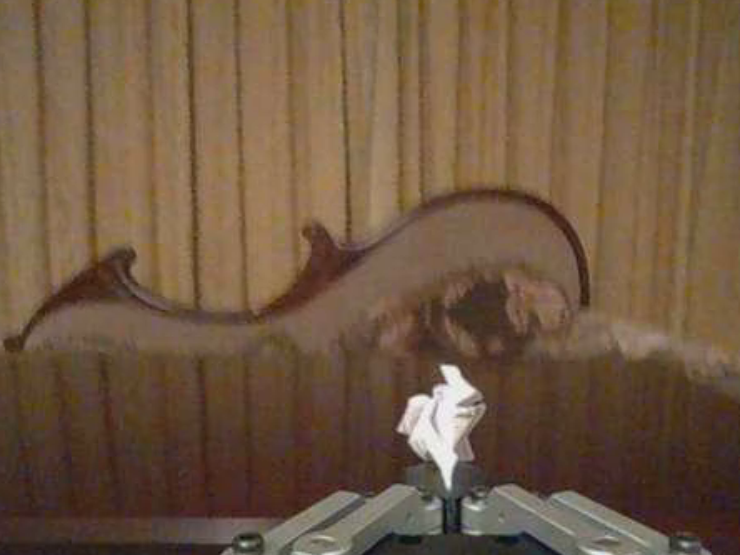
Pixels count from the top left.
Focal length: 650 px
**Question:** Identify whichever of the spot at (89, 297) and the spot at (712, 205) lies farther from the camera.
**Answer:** the spot at (712, 205)

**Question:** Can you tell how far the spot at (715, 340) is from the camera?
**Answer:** I'd estimate 2.43 metres.

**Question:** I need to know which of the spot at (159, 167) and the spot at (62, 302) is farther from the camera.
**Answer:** the spot at (159, 167)

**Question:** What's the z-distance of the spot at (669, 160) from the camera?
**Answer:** The spot at (669, 160) sits about 2.41 metres away.

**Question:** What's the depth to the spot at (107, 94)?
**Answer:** It's about 2.42 metres away.

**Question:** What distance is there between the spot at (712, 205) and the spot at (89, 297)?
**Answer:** My estimate is 2.19 metres.

